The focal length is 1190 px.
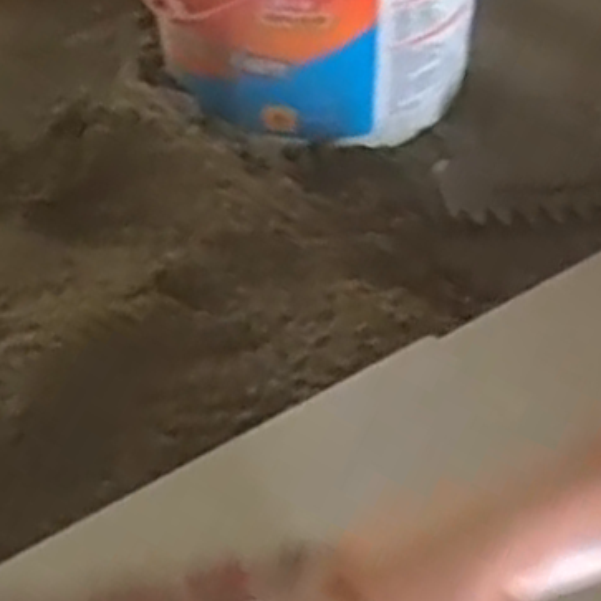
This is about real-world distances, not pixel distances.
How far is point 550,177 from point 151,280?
394mm

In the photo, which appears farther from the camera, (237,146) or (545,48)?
(545,48)

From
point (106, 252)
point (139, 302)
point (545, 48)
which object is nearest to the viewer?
point (139, 302)

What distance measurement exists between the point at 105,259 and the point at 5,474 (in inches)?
10.51

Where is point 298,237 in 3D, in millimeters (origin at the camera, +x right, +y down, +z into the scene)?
(0, -46, 871)

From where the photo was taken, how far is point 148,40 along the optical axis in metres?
1.119

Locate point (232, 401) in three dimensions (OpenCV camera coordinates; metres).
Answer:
(-0.041, 0.062, 0.750)

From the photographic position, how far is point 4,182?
101.2 centimetres

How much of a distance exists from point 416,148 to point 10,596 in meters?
0.563

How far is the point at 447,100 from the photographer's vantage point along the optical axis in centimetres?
105.6

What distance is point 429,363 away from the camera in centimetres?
73.0

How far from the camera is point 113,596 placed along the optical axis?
605mm

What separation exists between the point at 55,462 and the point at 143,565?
120mm

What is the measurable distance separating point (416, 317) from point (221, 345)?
13.5 centimetres

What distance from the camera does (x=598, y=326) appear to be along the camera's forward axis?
0.752 m

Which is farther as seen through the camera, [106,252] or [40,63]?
[40,63]

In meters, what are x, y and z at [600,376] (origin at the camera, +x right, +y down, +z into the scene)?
(0.191, 0.049, 0.741)

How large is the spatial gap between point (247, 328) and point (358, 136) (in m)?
0.295

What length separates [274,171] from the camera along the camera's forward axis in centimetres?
96.9

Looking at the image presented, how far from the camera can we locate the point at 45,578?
615mm

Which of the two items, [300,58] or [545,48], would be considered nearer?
[300,58]

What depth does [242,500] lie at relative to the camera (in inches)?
26.02

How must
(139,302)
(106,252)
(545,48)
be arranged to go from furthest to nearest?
(545,48) > (106,252) > (139,302)
